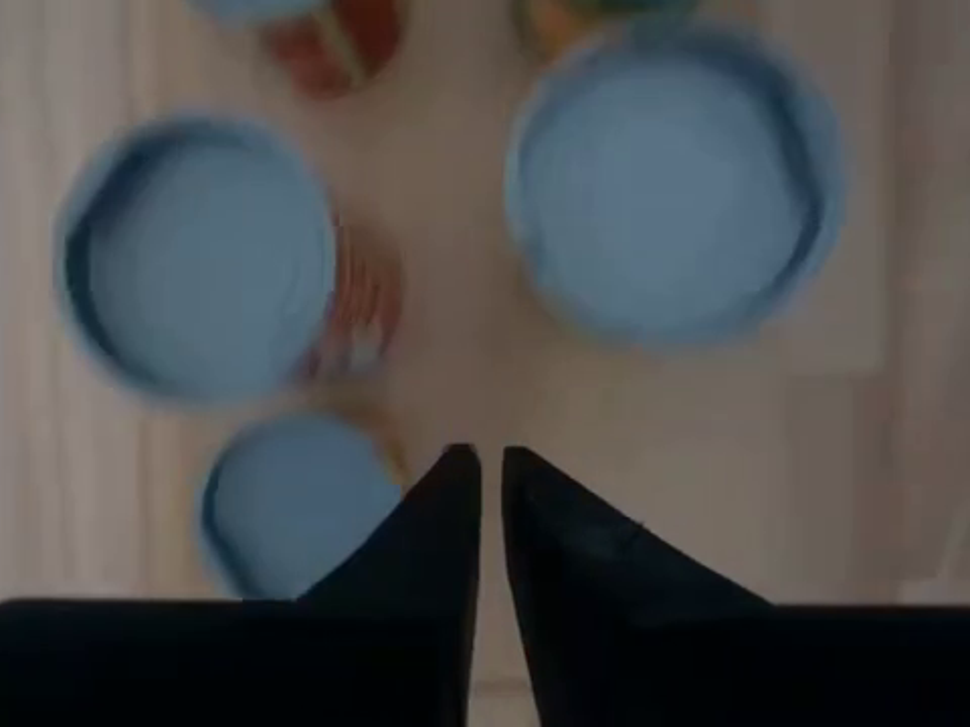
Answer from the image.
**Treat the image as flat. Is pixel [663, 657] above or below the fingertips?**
In the image, pixel [663, 657] is below the fingertips.

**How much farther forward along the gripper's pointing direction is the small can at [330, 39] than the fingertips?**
Along where the gripper points, the separation between its tips and the small can at [330, 39] is 110mm.

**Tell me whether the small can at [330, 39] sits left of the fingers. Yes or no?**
yes

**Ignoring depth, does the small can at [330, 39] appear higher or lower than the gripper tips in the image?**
In the image, the small can at [330, 39] appears higher than the gripper tips.

